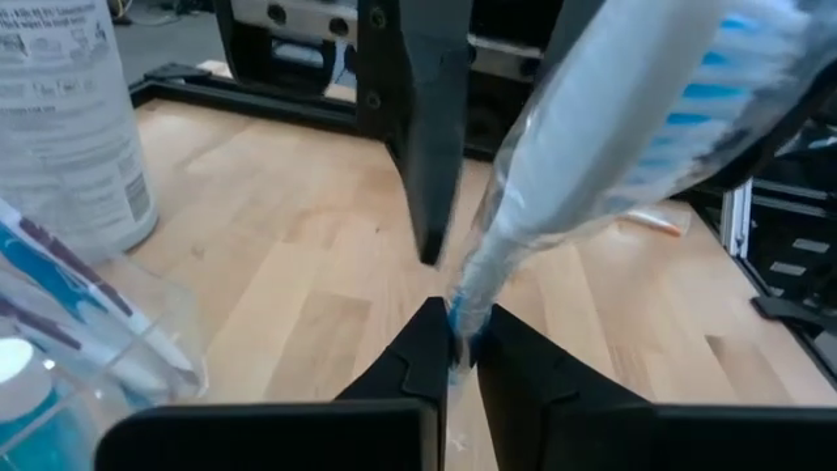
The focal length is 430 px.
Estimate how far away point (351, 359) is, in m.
0.28
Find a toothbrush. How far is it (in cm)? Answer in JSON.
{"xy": [33, 250], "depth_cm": 17.9}
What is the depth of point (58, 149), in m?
0.26
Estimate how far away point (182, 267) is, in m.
0.32
